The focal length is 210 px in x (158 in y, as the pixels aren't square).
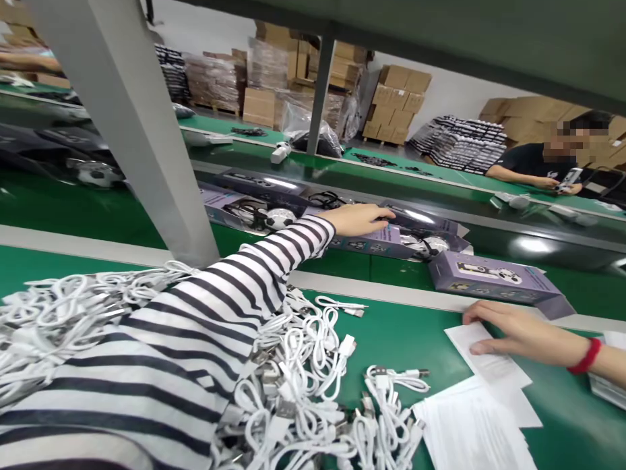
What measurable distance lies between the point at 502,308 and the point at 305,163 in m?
0.99

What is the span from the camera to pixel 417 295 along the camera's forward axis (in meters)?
0.32

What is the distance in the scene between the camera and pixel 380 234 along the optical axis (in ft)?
1.24

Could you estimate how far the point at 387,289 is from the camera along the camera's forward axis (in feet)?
1.08

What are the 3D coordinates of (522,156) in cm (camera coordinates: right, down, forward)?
(125.6, -62.4, 106.4)

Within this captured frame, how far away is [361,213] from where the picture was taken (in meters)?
0.30

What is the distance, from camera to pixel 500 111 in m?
3.21

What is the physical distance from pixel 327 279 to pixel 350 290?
43 mm

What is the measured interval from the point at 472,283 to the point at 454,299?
0.161ft

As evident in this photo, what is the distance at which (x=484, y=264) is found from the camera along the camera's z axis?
338 mm

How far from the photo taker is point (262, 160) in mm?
849

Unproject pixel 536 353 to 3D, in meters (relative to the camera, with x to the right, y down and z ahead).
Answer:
(0.258, 0.182, 0.204)

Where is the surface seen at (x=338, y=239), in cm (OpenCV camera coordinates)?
(5.1, 1.2, 39.8)

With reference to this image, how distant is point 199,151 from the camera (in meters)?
0.86

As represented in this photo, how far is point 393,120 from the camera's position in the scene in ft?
13.14
